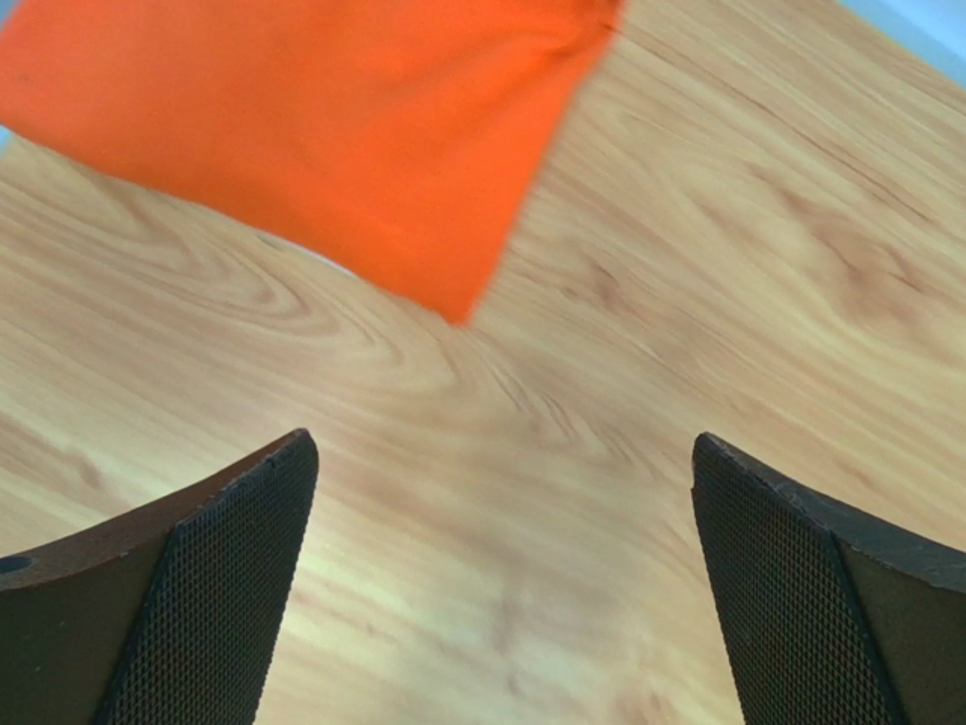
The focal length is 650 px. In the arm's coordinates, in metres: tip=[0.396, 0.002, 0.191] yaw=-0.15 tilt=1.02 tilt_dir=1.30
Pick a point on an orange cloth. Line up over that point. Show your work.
Orange cloth: at (346, 120)
Spot straight below the gripper: (433, 451)
Error right in the picture ≈ -0.049 m
Error up in the picture ≈ 0.159 m
Picture right, in the arm's axes = (cos(yaw), sin(yaw)) = (cos(-0.15), sin(-0.15)) = (0.989, -0.149)
Picture up, in the arm's axes = (-sin(yaw), cos(yaw)) = (0.149, 0.989)
Move = error right × picture right + error up × picture up = -0.049 × (0.989, -0.149) + 0.159 × (0.149, 0.989) = (-0.025, 0.165) m
Goal = tip + move = (0.396, 0.002) + (-0.025, 0.165) = (0.371, 0.167) m
Length of the move = √((-0.025)² + 0.165²) = 0.167 m
Already lined up (within 0.02 m)? 0.167 ≥ 0.02, so no
